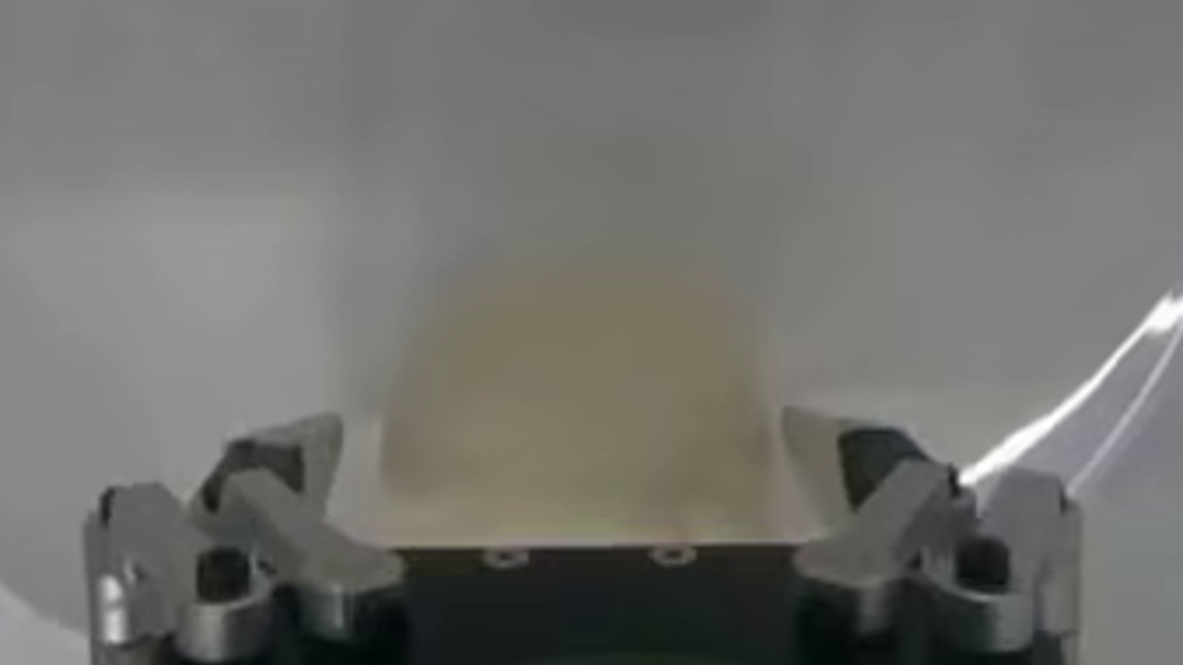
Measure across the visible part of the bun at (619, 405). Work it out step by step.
Actual span ~ 7.9 cm
Endpoints: (388, 410), (766, 403)
Span in the image = sqrt((766 - 388)**2 + (410 - 403)**2) = 378 px
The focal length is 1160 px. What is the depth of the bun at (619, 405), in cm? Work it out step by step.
Distance = focal length * actual span / span in the image = 1160 * 7.9 / 378 = 24.2 cm
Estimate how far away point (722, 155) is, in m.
0.240
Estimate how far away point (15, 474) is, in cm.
22.4
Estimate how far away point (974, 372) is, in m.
0.249
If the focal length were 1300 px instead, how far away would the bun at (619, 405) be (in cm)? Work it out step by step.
Distance = focal length * actual span / span in the image = 1300 * 7.9 / 378 = 27.2 cm
